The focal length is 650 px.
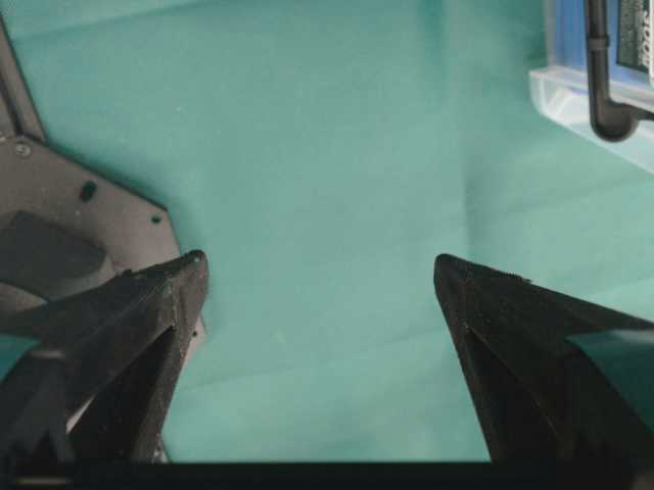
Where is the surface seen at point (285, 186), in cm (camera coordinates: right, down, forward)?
(-1.9, -3.3, 39.9)

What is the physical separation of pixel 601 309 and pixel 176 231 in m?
0.318

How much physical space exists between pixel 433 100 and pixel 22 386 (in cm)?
33.9

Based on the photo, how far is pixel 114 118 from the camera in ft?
1.206

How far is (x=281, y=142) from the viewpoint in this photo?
38.8 cm

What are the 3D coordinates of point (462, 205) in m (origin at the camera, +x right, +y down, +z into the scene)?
(0.095, -0.023, 0.423)

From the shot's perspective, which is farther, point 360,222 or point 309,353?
point 309,353

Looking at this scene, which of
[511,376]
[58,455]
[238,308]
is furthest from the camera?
[238,308]

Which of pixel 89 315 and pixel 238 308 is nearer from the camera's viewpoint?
pixel 89 315

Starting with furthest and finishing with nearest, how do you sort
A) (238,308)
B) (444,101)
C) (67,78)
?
(238,308) → (444,101) → (67,78)

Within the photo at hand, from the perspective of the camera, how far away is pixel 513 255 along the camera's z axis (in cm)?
44.4

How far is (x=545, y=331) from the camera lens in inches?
4.09

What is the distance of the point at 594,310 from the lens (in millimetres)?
112

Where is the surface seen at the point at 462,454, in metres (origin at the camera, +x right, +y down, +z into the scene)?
(0.114, 0.168, 0.507)

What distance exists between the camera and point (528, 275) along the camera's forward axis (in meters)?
0.452

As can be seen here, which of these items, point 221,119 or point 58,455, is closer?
point 58,455

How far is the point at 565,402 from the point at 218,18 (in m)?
0.312

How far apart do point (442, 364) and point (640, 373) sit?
1.282ft

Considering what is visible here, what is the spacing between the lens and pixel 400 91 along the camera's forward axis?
0.387m

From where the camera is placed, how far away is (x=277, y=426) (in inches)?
18.59

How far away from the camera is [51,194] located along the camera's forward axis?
36.8 centimetres

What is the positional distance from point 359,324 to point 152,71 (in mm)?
211

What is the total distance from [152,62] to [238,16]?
54 mm
